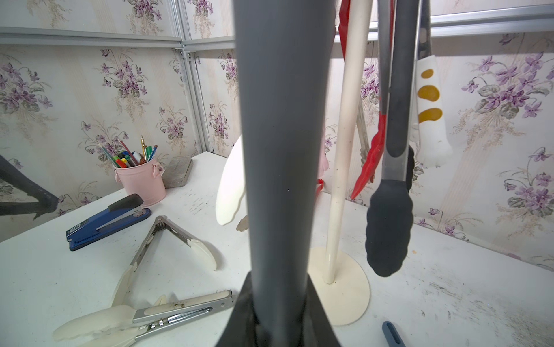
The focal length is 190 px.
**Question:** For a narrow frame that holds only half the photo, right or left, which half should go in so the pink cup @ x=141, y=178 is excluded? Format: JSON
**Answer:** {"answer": "right"}

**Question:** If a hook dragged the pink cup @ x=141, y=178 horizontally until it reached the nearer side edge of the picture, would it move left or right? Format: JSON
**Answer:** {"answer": "left"}

